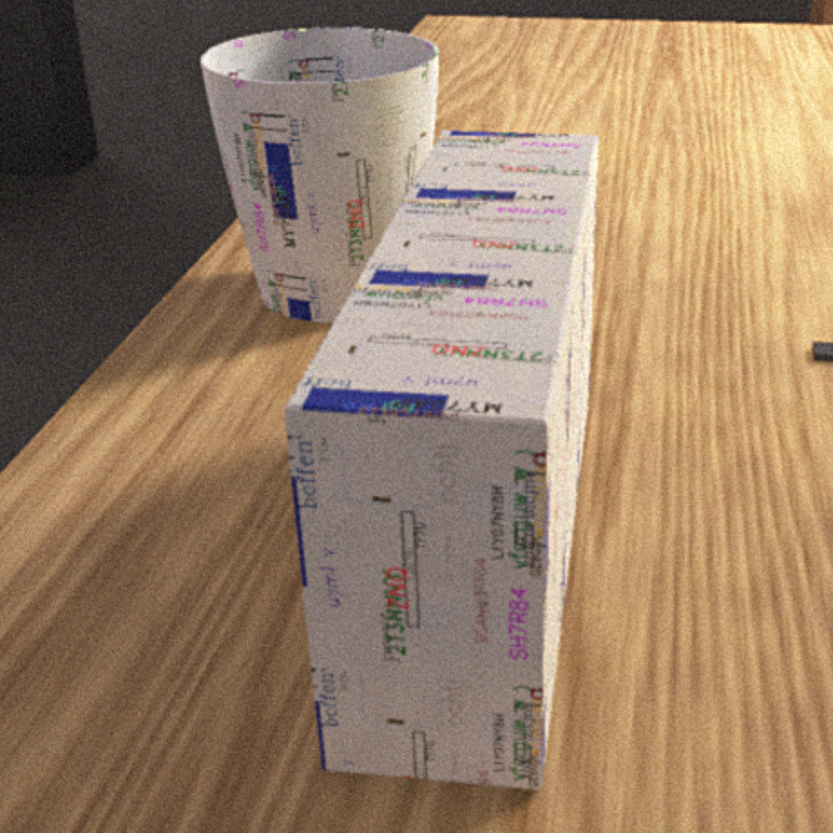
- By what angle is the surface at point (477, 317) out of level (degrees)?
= 0
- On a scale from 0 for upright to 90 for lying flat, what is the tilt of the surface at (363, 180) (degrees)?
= 7
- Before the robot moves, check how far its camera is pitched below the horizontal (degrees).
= 30
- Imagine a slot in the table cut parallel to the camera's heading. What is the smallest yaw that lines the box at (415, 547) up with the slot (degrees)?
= 12
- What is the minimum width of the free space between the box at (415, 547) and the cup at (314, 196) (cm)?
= 6.1
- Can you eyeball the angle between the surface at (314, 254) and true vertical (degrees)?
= 9
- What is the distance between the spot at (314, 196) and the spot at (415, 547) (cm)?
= 24.8
